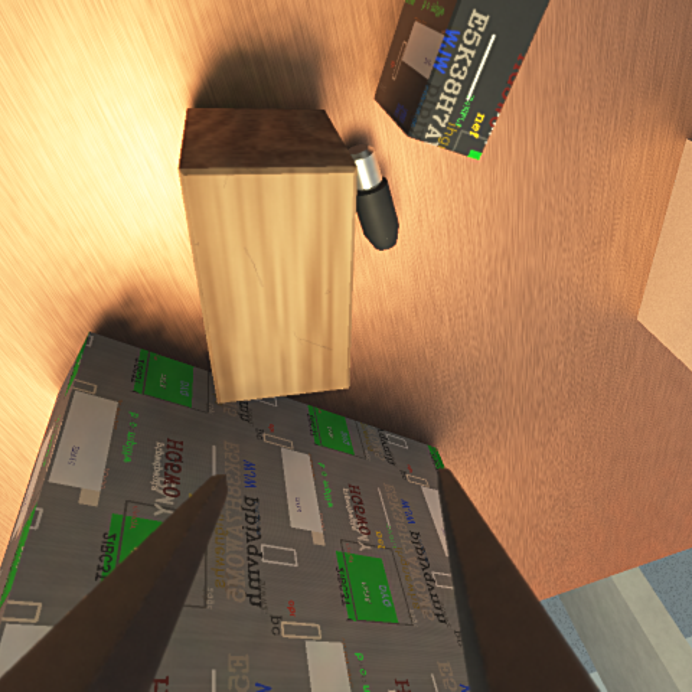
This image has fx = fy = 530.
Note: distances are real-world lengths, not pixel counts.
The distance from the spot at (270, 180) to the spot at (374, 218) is 0.07 metres.
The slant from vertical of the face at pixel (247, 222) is 90 degrees.
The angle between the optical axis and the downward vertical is 39 degrees.
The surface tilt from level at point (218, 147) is 90 degrees.
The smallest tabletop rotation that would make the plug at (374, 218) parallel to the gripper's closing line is 76 degrees.
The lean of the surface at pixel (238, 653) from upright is 0 degrees.
